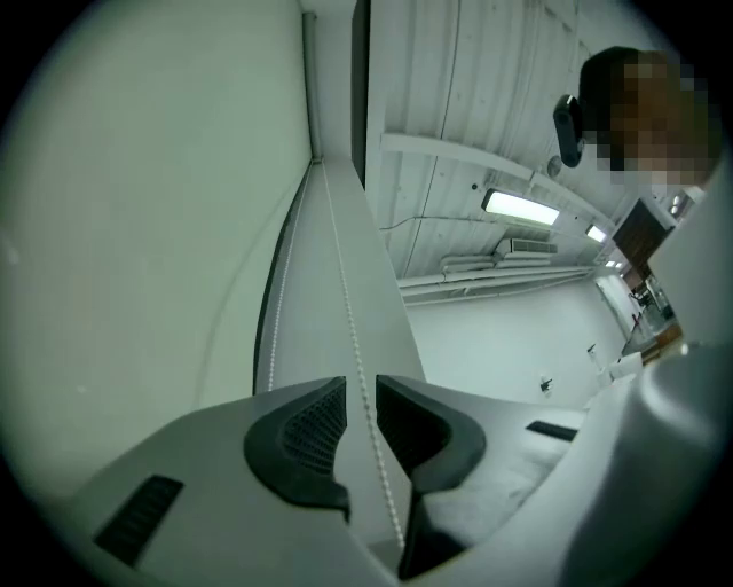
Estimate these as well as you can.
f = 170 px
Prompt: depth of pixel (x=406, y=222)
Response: Around 1.734m.

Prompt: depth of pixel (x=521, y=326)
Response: Around 2.134m.

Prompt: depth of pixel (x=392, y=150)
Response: Around 0.949m.

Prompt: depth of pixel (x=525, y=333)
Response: Around 2.067m.

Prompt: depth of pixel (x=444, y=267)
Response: Around 1.991m.

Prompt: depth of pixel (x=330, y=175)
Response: Around 0.660m.

